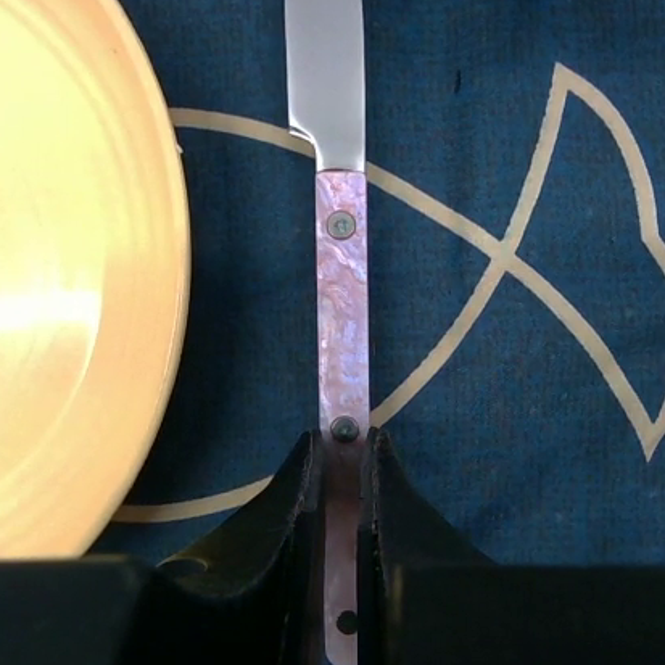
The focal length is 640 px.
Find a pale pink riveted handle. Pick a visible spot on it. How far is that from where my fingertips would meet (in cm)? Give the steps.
Where the fingertips would meet: at (349, 446), depth ≈ 14.9 cm
Pale pink riveted handle: at (342, 231), depth ≈ 14.4 cm
Ahead = object depth − fingertip depth = 14.4 − 14.9 = -0.5 cm
Right of the fingertips ≈ -0.2 cm
Down from the fingertips ≈ -4.9 cm
Straight-line distance = √(ahead² + right² + down²) = √((-0.5)² + (-0.2)² + (-4.9)²) = 4.9 cm
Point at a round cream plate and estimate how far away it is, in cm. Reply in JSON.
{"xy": [23, 234], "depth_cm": 15.9}
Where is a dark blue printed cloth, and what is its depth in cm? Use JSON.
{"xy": [588, 140], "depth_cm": 15.6}
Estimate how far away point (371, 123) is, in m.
0.16
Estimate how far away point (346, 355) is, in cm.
14.4
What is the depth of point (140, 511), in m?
0.17
